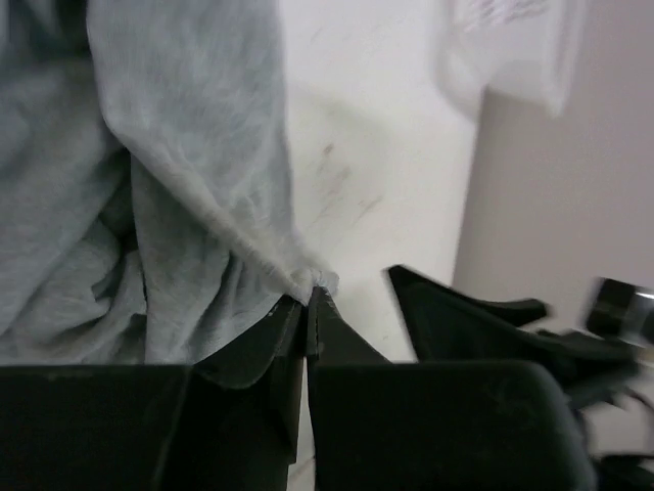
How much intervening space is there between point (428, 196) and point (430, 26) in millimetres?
168

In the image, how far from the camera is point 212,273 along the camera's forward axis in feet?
0.642

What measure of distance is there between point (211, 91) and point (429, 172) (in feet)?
0.999

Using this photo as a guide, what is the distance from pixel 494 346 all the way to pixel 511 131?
1.648ft

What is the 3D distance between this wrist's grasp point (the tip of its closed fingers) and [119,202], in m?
0.080

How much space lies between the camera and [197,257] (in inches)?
7.33

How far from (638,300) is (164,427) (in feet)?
1.014

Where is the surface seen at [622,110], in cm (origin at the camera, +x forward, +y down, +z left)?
(52.5, -18.7, -40.4)

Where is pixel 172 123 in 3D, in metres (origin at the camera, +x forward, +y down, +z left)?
(0.159, -0.051, 0.059)

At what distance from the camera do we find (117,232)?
157 mm

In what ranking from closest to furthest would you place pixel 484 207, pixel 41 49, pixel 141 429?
pixel 141 429
pixel 41 49
pixel 484 207

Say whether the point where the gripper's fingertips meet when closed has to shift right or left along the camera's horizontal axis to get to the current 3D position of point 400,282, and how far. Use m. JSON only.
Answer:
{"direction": "right", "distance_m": 0.054}

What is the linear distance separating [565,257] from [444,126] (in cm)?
30.0

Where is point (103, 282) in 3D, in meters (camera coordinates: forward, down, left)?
(0.152, 0.012, 0.083)

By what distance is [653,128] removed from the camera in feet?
1.669

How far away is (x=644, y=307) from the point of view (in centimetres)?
24.8

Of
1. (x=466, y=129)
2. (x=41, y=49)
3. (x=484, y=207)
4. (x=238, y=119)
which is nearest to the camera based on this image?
(x=41, y=49)

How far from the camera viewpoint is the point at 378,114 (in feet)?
1.039

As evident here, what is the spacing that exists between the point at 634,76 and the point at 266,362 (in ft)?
2.161

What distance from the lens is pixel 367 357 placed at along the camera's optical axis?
80 millimetres

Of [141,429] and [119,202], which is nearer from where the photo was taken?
[141,429]

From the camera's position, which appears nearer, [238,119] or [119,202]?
[119,202]

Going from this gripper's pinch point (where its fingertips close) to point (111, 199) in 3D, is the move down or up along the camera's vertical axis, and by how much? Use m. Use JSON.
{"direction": "up", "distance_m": 0.036}

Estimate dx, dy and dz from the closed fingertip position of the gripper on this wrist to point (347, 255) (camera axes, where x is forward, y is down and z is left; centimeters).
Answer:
(17.5, -1.3, -2.8)

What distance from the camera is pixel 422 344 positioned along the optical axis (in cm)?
21.7

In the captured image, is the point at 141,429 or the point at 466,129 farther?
the point at 466,129

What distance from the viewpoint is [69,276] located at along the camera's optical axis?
0.136 meters
